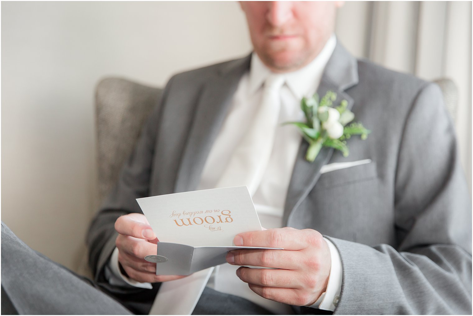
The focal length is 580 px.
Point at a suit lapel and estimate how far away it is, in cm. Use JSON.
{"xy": [311, 170], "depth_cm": 95.6}
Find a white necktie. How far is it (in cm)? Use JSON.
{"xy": [256, 142], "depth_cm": 101.6}
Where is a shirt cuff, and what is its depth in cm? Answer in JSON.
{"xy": [332, 283], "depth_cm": 79.4}
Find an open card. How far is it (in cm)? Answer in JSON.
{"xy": [198, 227], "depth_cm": 72.6}
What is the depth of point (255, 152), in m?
1.006
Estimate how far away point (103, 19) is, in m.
1.393
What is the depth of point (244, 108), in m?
1.108
